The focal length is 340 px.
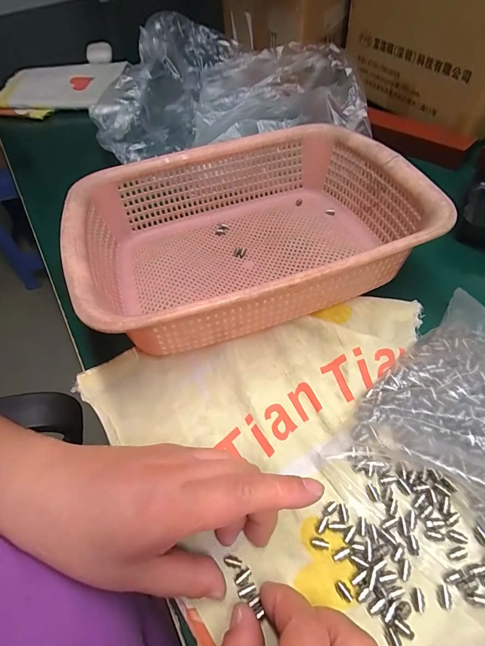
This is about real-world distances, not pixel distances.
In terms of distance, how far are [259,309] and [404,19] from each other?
1.724 ft

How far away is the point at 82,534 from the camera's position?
0.517 feet

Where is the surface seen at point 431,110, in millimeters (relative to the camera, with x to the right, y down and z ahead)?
(253, -283, 453)

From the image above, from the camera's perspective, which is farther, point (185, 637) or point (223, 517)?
point (185, 637)

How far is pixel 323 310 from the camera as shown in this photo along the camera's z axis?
0.971 ft

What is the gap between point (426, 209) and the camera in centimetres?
27.1

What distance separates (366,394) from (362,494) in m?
0.068

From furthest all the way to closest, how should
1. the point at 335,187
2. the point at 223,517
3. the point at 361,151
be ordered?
the point at 335,187, the point at 361,151, the point at 223,517

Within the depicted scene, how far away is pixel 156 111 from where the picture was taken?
55.6 centimetres

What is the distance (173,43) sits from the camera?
537mm

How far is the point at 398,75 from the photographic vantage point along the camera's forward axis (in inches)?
19.00

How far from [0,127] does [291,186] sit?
695 mm

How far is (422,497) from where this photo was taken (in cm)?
21.1

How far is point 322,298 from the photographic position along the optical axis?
0.270 metres

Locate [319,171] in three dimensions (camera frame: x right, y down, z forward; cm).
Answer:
(8.9, -17.5, 39.2)

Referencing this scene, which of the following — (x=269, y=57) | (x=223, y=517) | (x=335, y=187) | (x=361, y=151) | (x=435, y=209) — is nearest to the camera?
(x=223, y=517)

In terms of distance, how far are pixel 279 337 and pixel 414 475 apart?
136 mm

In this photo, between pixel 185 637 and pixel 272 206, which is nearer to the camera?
pixel 185 637

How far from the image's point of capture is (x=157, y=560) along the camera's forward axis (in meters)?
0.172

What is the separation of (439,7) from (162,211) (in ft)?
1.525

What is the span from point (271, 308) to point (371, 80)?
1.587ft

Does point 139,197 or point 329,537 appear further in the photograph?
point 139,197

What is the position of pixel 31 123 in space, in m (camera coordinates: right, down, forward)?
(-0.414, -0.392, 0.666)
